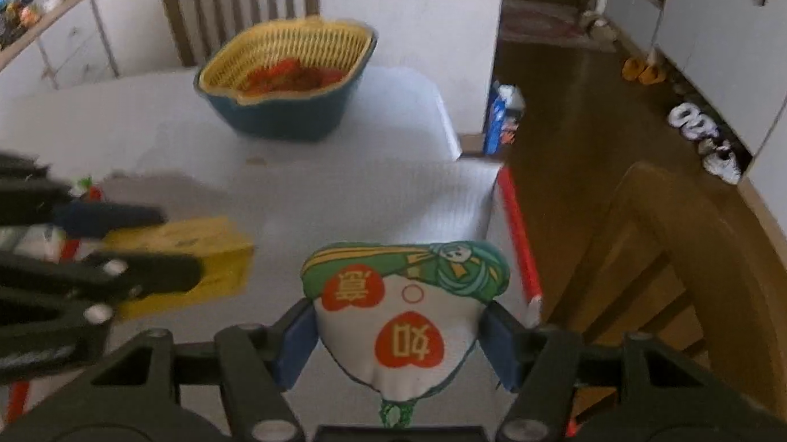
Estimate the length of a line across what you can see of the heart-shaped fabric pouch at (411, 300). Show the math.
Physical size ≈ 6.3 cm
Opposite edges: (334, 358), (487, 244)
Size in pixels = √((487 − 334)² + (358 − 244)²) = 191 px
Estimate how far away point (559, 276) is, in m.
1.236
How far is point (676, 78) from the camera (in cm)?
196.8
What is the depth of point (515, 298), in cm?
21.9
